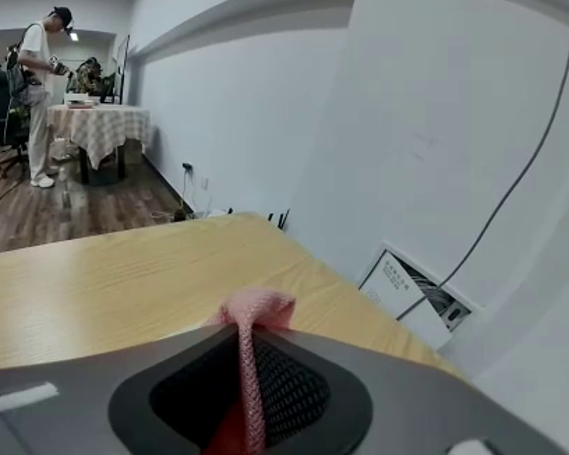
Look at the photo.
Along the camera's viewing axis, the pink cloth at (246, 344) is 0.095 meters out.
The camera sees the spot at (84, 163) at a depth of 1.443 meters.
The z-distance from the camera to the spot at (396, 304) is 0.516 meters.
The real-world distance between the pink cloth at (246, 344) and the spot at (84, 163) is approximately 2.437 meters.
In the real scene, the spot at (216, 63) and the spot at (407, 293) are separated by 1.503 meters, point to point.
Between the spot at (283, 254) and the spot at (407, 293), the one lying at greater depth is the spot at (407, 293).
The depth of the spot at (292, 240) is 0.350 meters.
